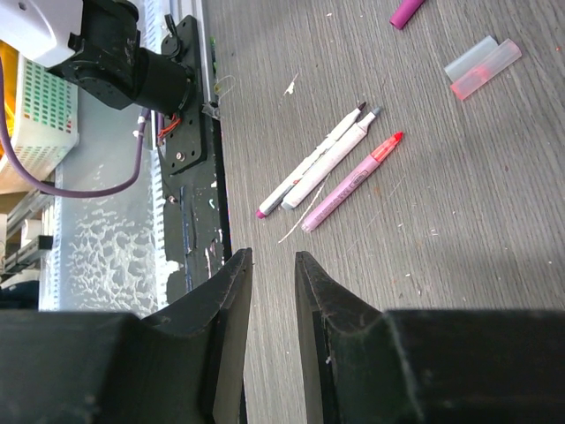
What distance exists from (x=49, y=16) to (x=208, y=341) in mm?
330

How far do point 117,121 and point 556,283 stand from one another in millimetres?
581

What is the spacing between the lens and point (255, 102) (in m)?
0.352

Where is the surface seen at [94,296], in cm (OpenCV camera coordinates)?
(-28.8, 12.6, 54.0)

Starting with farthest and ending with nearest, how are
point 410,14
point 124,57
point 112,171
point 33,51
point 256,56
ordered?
point 112,171 > point 256,56 > point 124,57 > point 33,51 > point 410,14

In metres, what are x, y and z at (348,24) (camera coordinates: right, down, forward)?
(0.059, -0.160, 0.288)

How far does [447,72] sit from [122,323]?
0.812 feet

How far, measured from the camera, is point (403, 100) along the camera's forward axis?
249 mm

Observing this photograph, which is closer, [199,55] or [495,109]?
[495,109]

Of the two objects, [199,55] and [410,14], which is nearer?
[410,14]

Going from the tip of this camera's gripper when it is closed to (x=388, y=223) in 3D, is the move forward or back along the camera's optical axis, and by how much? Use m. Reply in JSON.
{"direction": "forward", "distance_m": 0.098}

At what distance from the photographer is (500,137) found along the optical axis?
0.207 metres

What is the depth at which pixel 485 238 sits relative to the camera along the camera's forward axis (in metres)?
0.207

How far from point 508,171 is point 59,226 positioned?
73.3 cm

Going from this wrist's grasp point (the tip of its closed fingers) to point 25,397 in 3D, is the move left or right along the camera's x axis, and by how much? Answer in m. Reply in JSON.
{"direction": "left", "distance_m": 0.020}

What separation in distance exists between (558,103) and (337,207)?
0.149 metres

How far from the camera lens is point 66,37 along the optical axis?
29.0cm

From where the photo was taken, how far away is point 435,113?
23.4 cm

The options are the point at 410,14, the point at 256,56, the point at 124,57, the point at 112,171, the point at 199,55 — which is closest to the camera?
the point at 410,14

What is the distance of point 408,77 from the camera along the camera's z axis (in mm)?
249

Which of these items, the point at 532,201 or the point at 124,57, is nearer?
the point at 532,201

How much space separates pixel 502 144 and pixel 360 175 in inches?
3.55

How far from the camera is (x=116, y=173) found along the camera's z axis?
535mm

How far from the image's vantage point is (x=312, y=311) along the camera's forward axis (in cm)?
8.1

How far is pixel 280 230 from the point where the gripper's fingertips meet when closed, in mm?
164

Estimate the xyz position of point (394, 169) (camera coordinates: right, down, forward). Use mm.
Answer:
(84, -34, 249)

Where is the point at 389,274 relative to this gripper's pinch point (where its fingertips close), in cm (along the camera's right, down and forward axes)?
(8.1, 2.3, 9.4)
